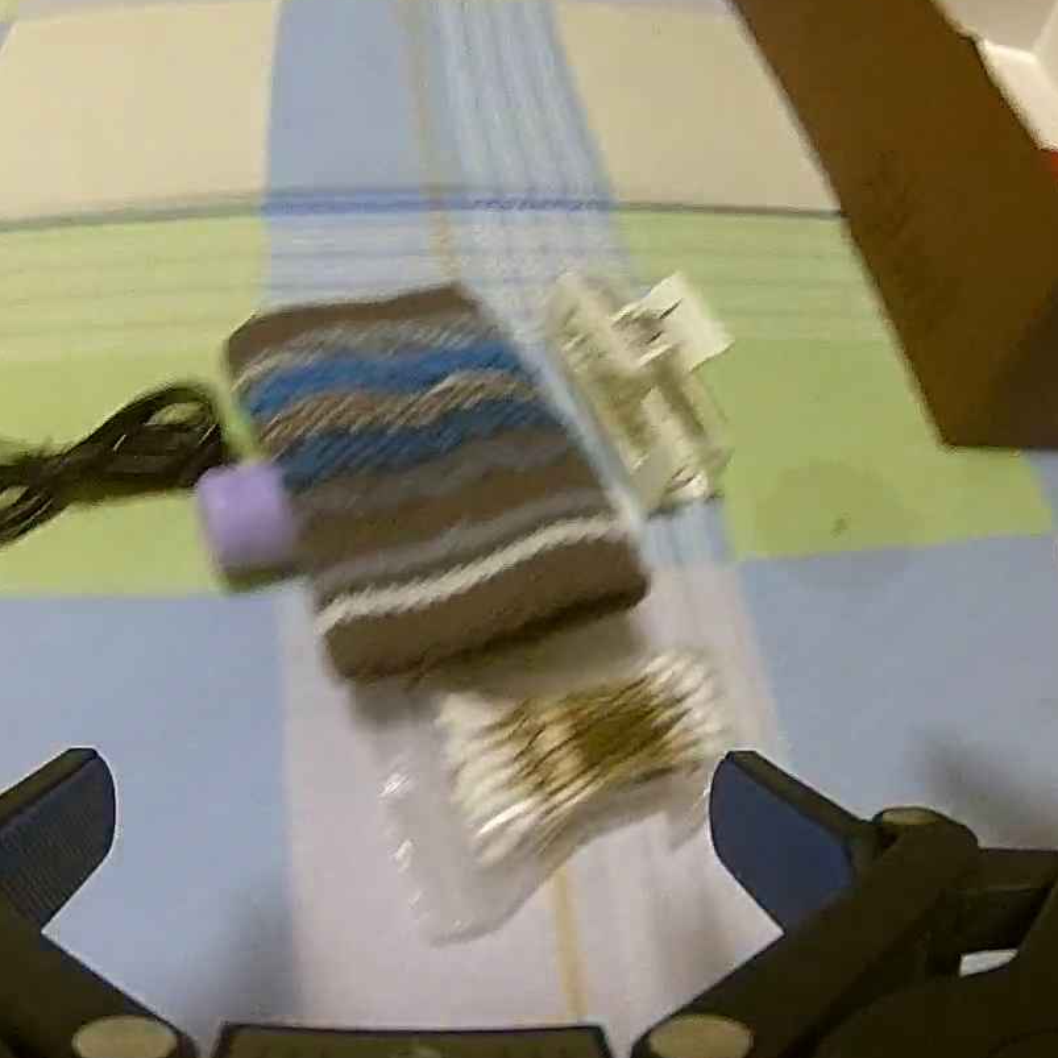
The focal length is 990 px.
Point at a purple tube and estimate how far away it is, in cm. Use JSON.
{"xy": [245, 515], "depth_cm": 27.0}
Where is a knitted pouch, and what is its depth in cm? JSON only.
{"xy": [457, 522], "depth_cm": 25.5}
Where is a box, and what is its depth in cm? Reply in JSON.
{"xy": [934, 28], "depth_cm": 30.7}
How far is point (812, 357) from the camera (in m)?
0.359
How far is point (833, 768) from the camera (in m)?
0.270
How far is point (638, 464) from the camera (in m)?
0.311
